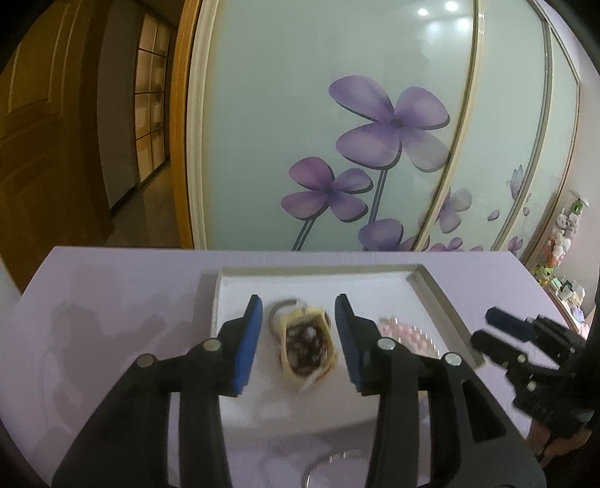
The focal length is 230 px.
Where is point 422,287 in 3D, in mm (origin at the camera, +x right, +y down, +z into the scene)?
(189, 65, 315)

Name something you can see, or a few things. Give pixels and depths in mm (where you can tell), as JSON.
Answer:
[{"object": "silver bangle", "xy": [283, 304]}, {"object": "pink bead bracelet", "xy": [398, 330]}, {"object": "shallow white-lined tray", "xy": [428, 285], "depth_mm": 310}]

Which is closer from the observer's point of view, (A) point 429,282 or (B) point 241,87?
(A) point 429,282

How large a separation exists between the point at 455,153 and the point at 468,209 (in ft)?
1.189

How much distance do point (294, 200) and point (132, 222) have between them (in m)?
1.827

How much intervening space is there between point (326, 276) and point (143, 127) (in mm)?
2742

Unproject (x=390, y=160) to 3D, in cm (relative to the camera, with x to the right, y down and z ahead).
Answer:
(27.9, -25.8, 63.3)

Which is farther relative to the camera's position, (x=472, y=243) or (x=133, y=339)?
(x=472, y=243)

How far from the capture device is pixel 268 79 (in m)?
0.444

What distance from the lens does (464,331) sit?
0.232 meters

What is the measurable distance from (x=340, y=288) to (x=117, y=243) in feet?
6.258

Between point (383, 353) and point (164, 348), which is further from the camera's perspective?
point (164, 348)

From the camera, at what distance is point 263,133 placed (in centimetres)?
53.1

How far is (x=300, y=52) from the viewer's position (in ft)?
1.345

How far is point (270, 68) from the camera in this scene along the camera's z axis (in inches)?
16.85

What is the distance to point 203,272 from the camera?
11.36 inches

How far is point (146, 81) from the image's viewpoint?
1622mm

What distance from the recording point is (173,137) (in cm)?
46.5
